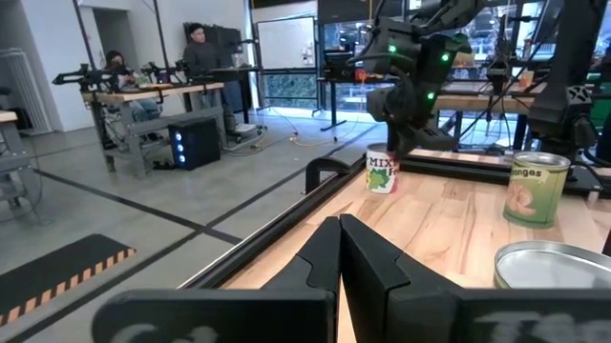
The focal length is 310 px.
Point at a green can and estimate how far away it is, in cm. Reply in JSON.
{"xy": [539, 168], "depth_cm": 43.0}
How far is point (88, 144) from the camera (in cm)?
466.7
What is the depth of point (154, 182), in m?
3.123
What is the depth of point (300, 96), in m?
5.549
